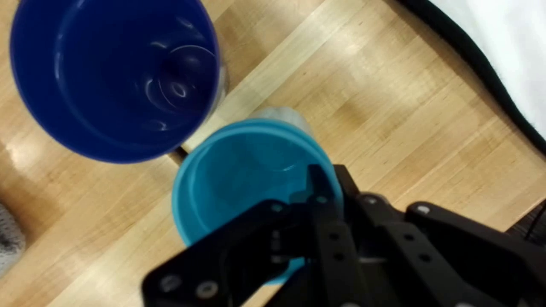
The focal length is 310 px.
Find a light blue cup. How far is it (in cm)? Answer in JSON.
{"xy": [243, 169], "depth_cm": 21.1}
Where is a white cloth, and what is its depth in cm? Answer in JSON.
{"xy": [503, 24], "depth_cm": 27.4}
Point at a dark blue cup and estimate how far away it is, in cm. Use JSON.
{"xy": [103, 101], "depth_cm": 18.9}
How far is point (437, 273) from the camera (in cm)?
8.0
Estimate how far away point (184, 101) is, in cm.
27.7
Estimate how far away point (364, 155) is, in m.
0.296
